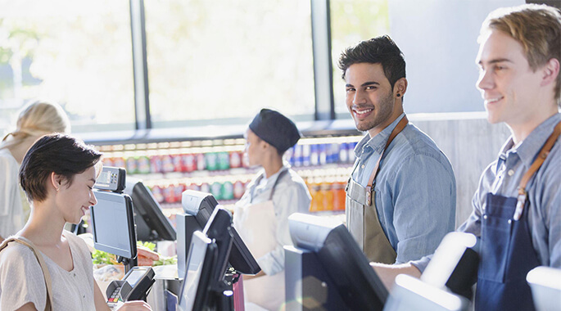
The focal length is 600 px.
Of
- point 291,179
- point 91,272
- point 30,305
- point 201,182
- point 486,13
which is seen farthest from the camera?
point 201,182

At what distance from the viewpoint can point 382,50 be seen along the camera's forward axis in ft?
7.68

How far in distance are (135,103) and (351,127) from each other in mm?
2503

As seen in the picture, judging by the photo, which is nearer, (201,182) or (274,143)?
(274,143)

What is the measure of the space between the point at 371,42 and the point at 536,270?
150cm

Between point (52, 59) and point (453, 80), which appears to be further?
point (52, 59)

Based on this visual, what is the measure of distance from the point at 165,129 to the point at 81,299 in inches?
189

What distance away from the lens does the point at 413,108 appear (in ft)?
16.5

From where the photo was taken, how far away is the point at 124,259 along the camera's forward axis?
9.01ft

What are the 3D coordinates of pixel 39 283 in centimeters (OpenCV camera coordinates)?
(-78, 41, 194)

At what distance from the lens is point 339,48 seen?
23.5 feet

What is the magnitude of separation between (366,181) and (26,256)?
1.24m

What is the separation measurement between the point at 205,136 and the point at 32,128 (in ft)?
8.62

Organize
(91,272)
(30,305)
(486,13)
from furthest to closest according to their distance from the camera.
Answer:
(486,13), (91,272), (30,305)

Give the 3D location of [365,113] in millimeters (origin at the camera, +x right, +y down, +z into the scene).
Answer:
(334, -165, 2355)

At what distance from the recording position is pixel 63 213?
213 centimetres

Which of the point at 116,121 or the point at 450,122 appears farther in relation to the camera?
the point at 116,121

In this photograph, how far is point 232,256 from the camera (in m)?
1.96

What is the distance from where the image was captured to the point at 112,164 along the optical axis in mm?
6141

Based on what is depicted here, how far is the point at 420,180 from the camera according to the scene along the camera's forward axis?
6.81 feet

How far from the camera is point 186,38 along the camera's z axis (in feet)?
22.8

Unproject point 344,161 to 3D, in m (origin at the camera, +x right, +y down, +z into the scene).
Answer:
(0.68, 0.06, 6.35)

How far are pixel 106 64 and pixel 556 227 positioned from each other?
619cm
